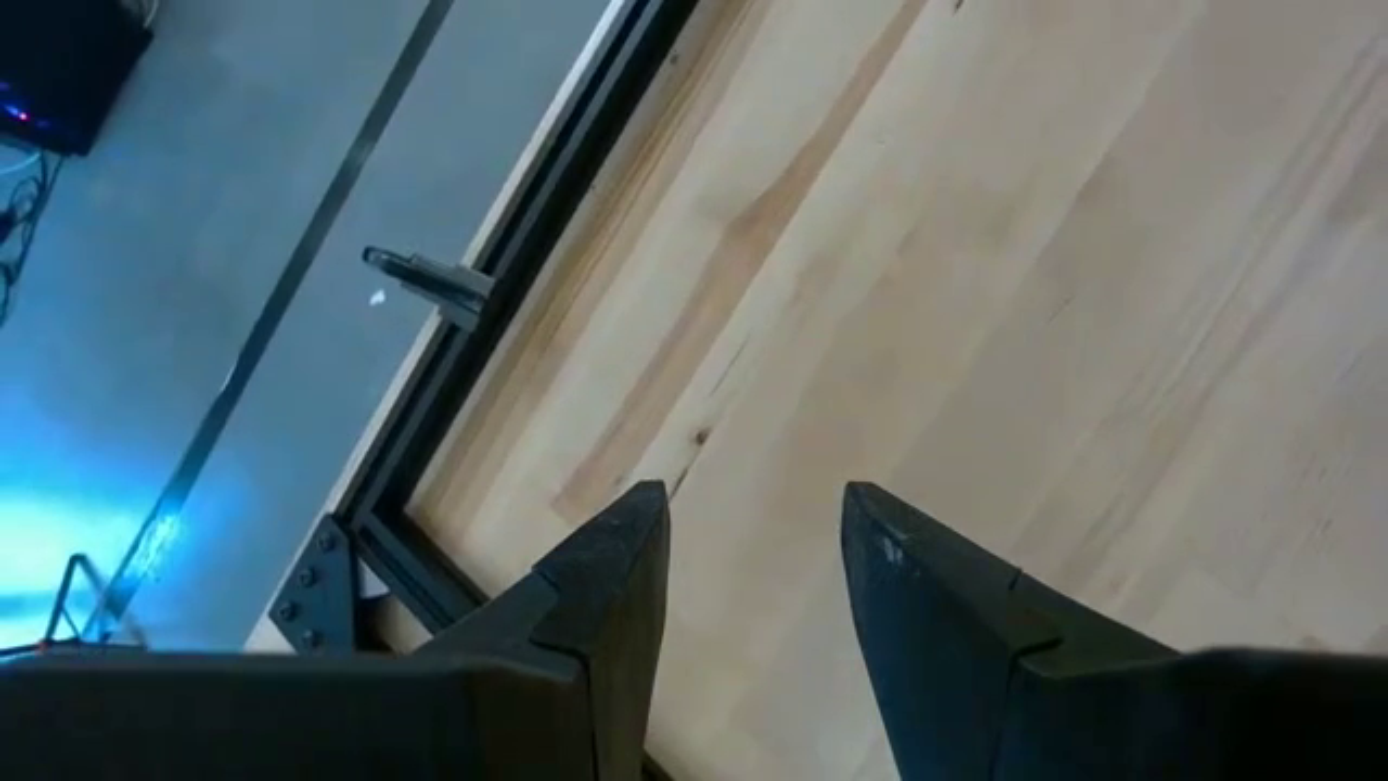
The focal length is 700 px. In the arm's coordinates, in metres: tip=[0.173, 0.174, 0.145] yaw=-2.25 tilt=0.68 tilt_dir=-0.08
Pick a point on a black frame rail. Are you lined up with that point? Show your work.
Black frame rail: pixel (369, 534)
Going straight down, the gripper lands at: (913, 527)
Offset right in the image ≈ -0.241 m
Offset up in the image ≈ -0.002 m
Image right, in the arm's axes = (cos(yaw), sin(yaw)) = (cos(-2.25), sin(-2.25)) = (-0.628, -0.778)
Image up, in the arm's axes = (-sin(yaw), cos(yaw)) = (0.778, -0.628)
Move = offset right * image right + offset up * image up = -0.241 * (-0.628, -0.778) + (-0.002) * (0.778, -0.628) = (0.150, 0.189) m
Target = tip + move = (0.173, 0.174) + (0.150, 0.189) = (0.323, 0.363) m
Length of the move = sqrt(0.150^2 + 0.189^2) = 0.241 m
Lined up (within 0.02 m)? 0.241 >= 0.02, so no
